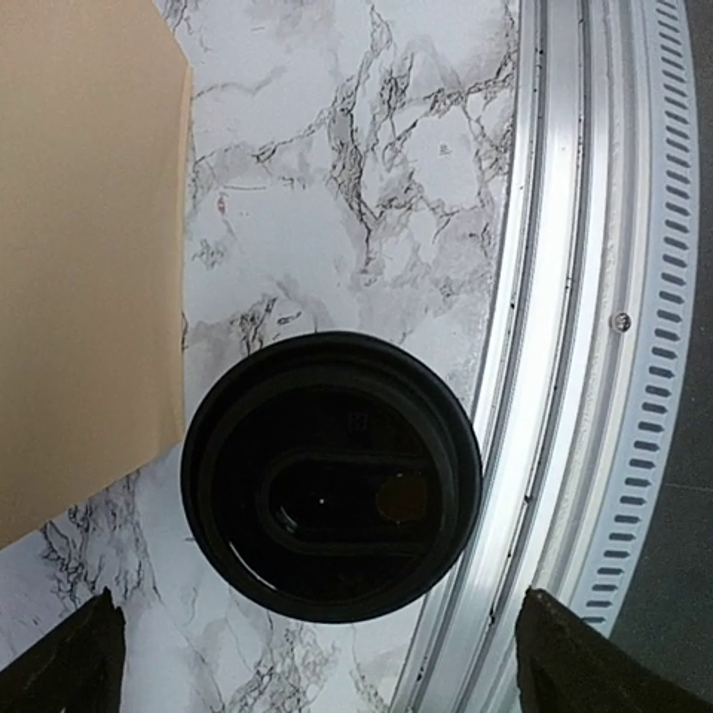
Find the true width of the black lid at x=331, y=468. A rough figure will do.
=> roughly 3 inches
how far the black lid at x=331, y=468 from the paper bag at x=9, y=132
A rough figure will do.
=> Around 5 inches.
